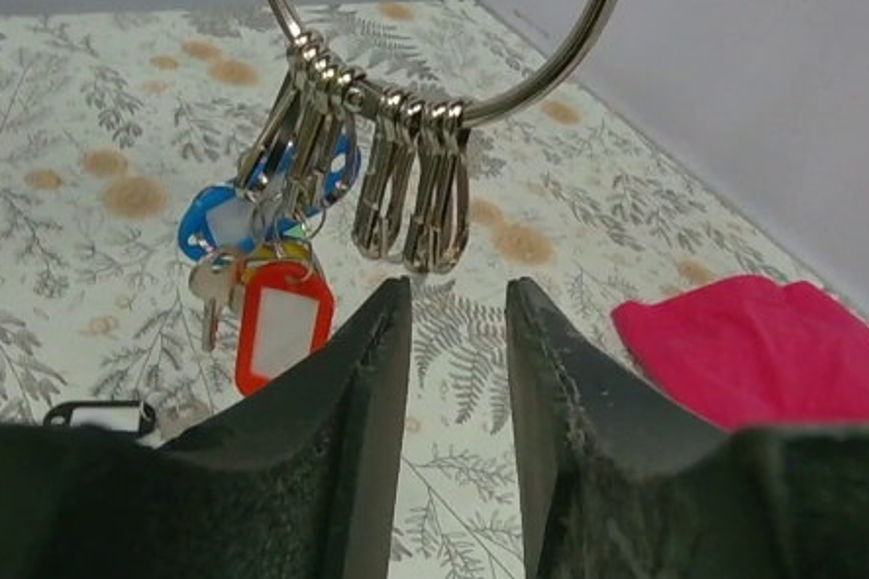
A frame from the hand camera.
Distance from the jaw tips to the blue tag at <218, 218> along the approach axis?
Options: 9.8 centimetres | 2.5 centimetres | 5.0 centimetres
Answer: 2.5 centimetres
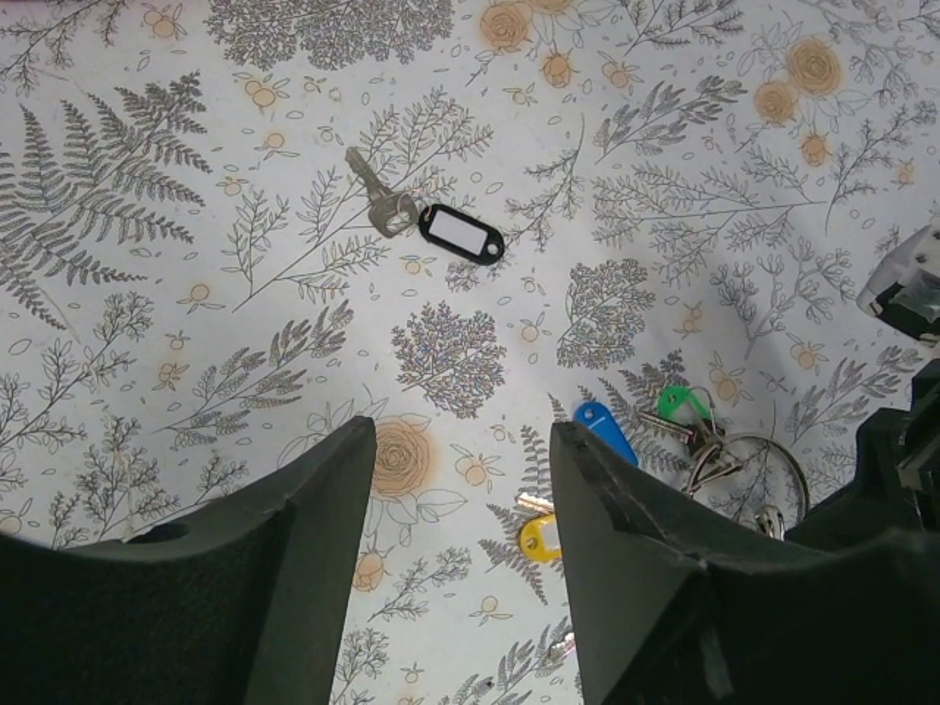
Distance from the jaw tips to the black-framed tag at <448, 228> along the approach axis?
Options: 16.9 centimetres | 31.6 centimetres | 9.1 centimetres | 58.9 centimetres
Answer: 16.9 centimetres
